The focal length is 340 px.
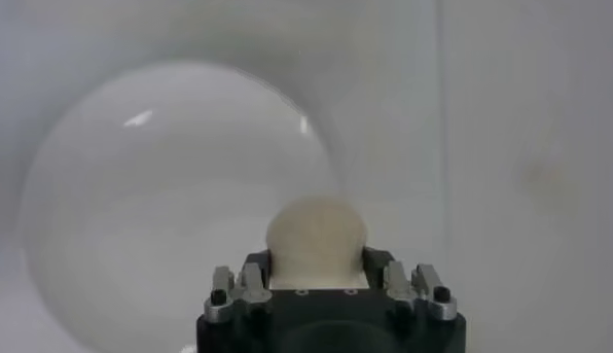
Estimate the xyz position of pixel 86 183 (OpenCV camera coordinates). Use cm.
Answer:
(-21.2, 0.7, 32.2)

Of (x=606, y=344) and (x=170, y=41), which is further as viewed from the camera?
(x=606, y=344)

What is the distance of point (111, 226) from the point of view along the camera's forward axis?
0.33m

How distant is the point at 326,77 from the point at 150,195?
0.822 feet

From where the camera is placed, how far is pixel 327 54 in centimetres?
43.2

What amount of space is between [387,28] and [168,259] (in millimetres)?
406

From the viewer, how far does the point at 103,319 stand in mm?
326

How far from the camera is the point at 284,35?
409 mm

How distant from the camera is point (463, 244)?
0.50m

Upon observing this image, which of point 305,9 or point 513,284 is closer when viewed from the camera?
point 305,9

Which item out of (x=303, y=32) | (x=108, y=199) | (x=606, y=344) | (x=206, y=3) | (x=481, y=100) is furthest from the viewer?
(x=606, y=344)

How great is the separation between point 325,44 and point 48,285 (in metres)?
0.40

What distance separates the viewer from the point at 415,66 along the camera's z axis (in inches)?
19.25

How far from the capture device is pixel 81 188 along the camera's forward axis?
321 millimetres

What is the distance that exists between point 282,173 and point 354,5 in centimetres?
24.4

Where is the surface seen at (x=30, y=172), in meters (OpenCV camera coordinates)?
(-0.247, -0.004, 0.298)

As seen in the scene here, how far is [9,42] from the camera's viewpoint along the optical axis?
304mm

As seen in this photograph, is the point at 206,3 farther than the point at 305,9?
No

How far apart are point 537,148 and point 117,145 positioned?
1.851 ft

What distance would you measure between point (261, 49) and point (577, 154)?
1.706 ft

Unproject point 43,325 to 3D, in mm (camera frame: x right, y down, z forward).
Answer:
(-249, 141, 313)

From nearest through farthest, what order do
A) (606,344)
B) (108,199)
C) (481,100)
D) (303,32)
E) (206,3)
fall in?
(108,199)
(206,3)
(303,32)
(481,100)
(606,344)

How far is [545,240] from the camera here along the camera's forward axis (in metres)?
0.51
